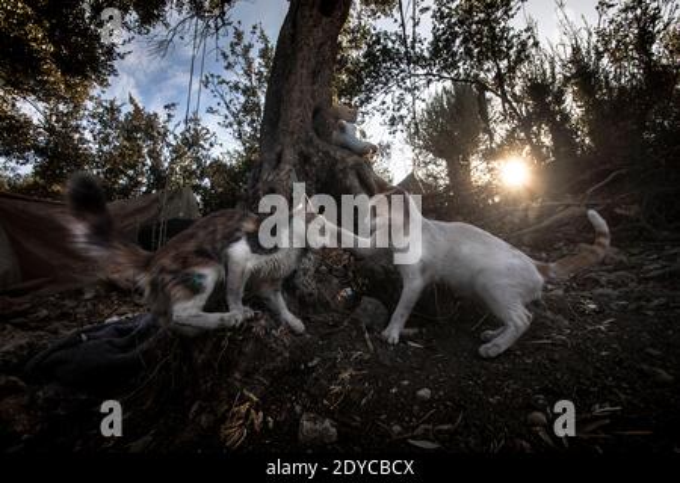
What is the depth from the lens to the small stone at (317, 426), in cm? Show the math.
Edges: (298, 430), (337, 430)
True size across the view ≈ 6.0 cm
Apparent size = 337 - 298 = 39 px
Focal length ≈ 300 px
Depth = focal length × true size / apparent size = 300 × 6.0 / 39 = 46.2 cm
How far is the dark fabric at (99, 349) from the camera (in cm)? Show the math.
Edges: (24, 372), (157, 335)
True size across the view ≈ 30.6 cm
Apparent size = √((157 - 24)² + (372 - 335)²) = 138 px
Depth = focal length × true size / apparent size = 300 × 30.6 / 138 = 66.5 cm
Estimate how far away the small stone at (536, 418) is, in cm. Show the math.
Edges: (527, 418), (546, 418)
True size across the view ≈ 3.0 cm
Apparent size = 546 - 527 = 19 px
Depth = focal length × true size / apparent size = 300 × 3.0 / 19 = 47.4 cm
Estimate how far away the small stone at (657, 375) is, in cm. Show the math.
Edges: (643, 365), (672, 383)
True size across the view ≈ 6.0 cm
Apparent size = √((672 - 643)² + (383 - 365)²) = 34 px
Depth = focal length × true size / apparent size = 300 × 6.0 / 34 = 52.9 cm
